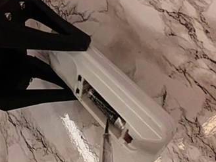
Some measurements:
[request] does pixel (30, 149) exceed 60 cm in distance from the camera
True or false?
[reply] false
[request] Which is farther from the spot the photo was taken from, pixel (127, 35) or the seated battery at (102, 107)?
[reply] pixel (127, 35)
[request] Work out whether pixel (42, 2) or pixel (88, 130) is the more distant one.
[reply] pixel (88, 130)
[request] What's the depth to pixel (155, 118)?
[reply] 13.0 cm
